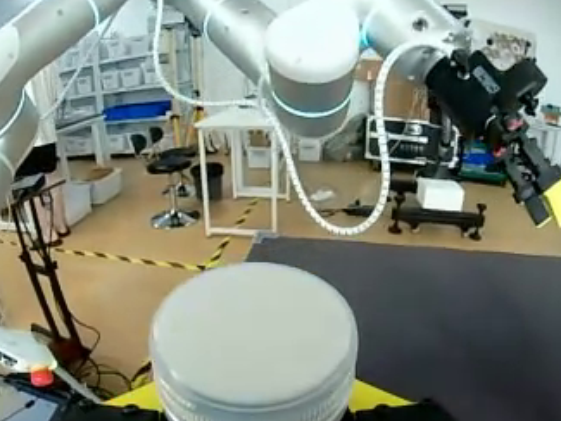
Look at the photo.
The range from the camera to the spot at pixel (x=126, y=216) is 258.9 cm.
Seen from the camera, the cap at (x=254, y=358) lies at a depth of 6.7 cm.
Comparing the spot at pixel (x=28, y=399) and the spot at pixel (x=472, y=413), the more distant object is the spot at pixel (x=28, y=399).
